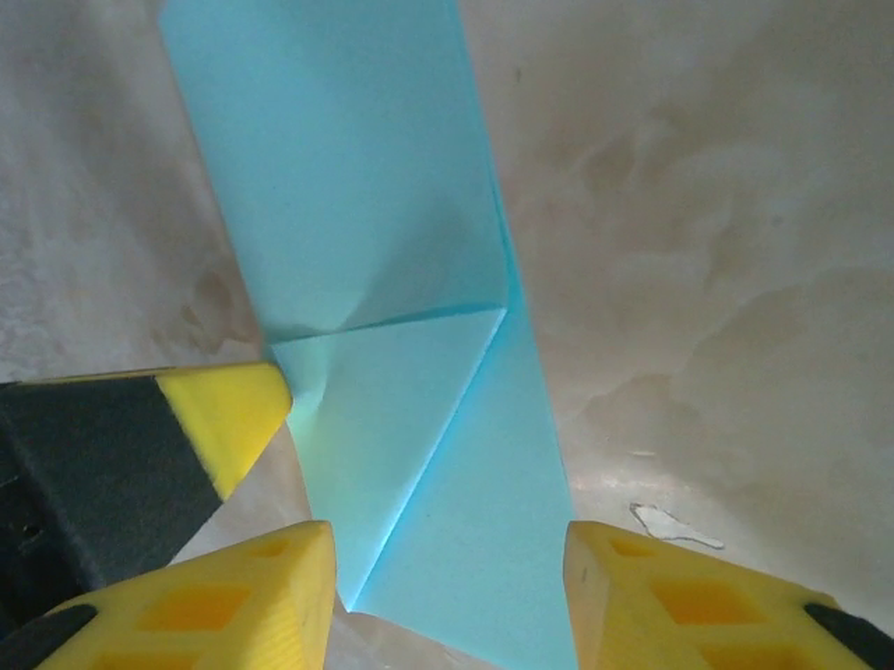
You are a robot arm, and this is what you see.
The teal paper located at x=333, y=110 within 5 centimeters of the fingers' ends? Nope
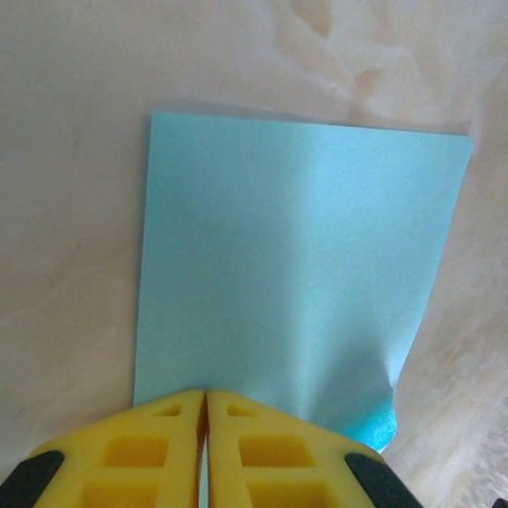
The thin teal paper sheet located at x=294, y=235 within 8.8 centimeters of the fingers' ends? Yep
